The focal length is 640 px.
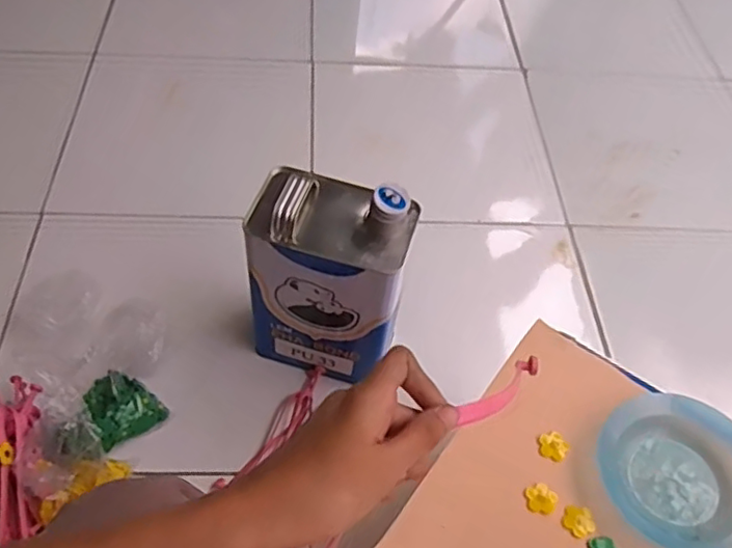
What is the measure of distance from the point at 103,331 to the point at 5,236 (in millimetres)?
241

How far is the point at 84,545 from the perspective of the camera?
252 mm

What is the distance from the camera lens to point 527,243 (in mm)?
963

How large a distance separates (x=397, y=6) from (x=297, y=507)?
1560 mm

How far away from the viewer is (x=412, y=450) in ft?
0.979

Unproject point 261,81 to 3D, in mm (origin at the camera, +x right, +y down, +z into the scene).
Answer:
(-200, -363, 1232)

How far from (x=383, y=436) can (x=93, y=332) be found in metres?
0.582

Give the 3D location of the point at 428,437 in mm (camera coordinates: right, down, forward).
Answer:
(30, 79, 306)

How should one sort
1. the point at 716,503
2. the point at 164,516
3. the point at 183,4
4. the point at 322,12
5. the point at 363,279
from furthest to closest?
1. the point at 322,12
2. the point at 183,4
3. the point at 363,279
4. the point at 716,503
5. the point at 164,516

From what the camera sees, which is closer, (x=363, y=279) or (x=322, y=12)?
(x=363, y=279)

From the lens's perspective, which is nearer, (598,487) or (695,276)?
(598,487)

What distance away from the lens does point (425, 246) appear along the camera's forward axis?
3.177 ft

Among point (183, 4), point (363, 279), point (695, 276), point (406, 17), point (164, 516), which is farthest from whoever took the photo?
point (406, 17)

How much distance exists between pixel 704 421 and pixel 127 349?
0.601 m

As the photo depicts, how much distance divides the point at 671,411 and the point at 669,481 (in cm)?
5.4

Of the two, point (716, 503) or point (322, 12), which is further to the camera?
point (322, 12)

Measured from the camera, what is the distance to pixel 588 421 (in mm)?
527

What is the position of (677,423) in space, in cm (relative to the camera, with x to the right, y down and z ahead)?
(24.6, 11.9, 51.3)

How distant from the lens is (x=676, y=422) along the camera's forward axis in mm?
514

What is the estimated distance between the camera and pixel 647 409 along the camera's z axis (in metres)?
0.518

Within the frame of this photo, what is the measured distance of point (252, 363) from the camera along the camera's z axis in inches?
31.82

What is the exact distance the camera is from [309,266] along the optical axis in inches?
25.63

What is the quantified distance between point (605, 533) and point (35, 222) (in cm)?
81.8
